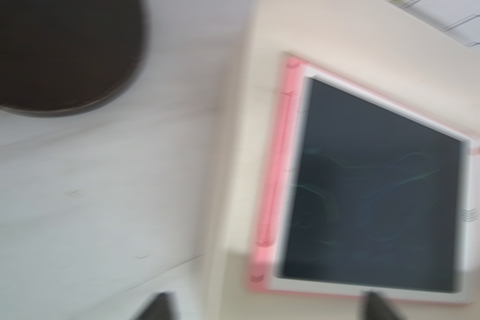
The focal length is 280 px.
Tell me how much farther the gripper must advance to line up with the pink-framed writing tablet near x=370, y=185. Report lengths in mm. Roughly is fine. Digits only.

155

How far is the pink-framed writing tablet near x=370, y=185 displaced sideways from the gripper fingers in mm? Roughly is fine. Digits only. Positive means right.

+103

